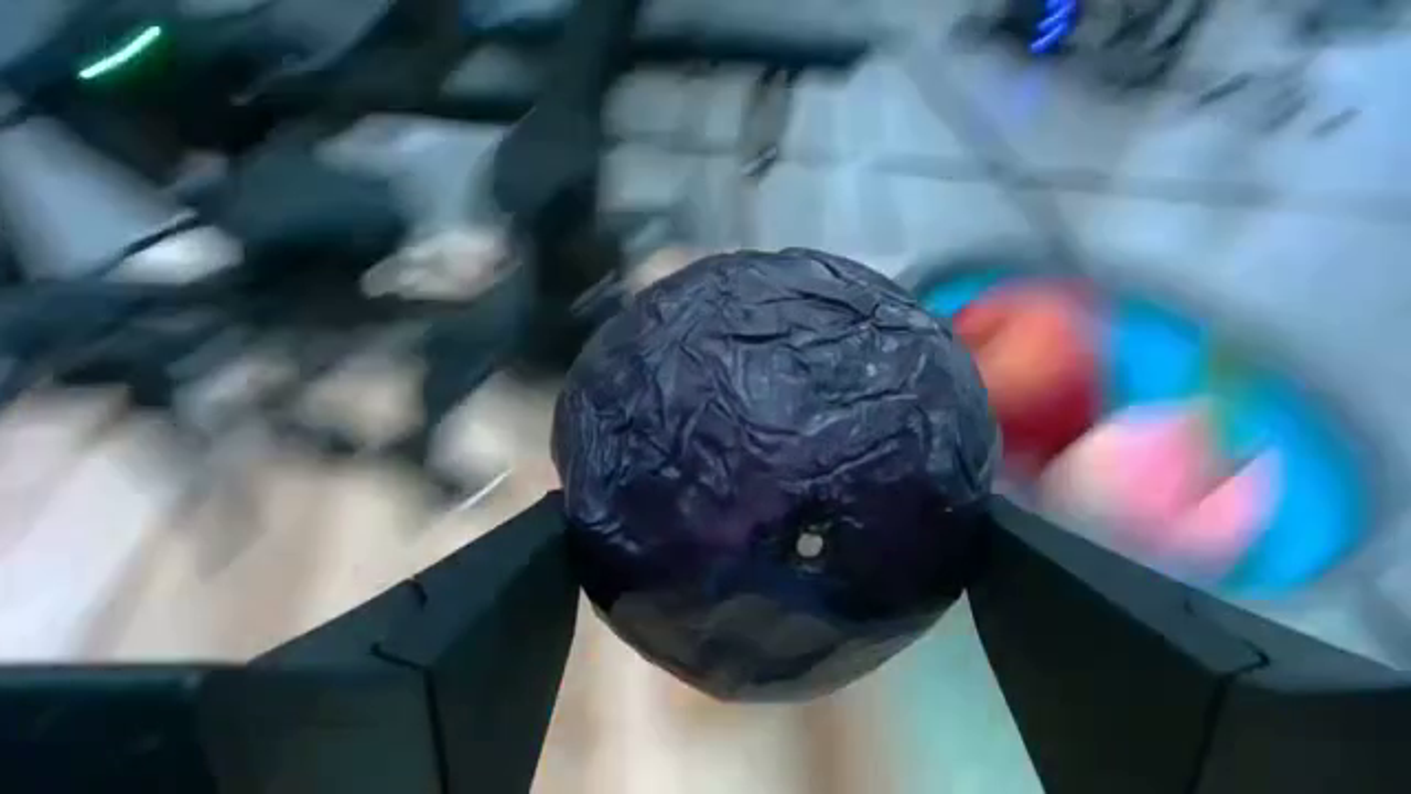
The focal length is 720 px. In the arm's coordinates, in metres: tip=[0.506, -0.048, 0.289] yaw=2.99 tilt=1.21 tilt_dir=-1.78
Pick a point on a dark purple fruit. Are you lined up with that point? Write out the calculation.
Dark purple fruit: at (777, 468)
Going straight down, the gripper lands at: (777, 524)
Gap right in the image ~ -0.006 m
Gap up in the image ~ -0.012 m (measured parallel to the ground, though from here the point appears above the landing spot)
Image right, in the arm's axes = (cos(yaw), sin(yaw)) = (cos(2.99), sin(2.99)) = (-0.989, 0.151)
Image up, in the arm's axes = (-sin(yaw), cos(yaw)) = (-0.151, -0.989)
Move = gap right * image right + gap up * image up = -0.006 * (-0.989, 0.151) + (-0.012) * (-0.151, -0.989) = (0.008, 0.011) m
Target = tip + move = (0.506, -0.048) + (0.008, 0.011) = (0.514, -0.037) m
Distance to move = sqrt(0.008**2 + 0.011**2) = 0.014 m
Lined up (within 0.02 m)? 0.014 < 0.02, so yes
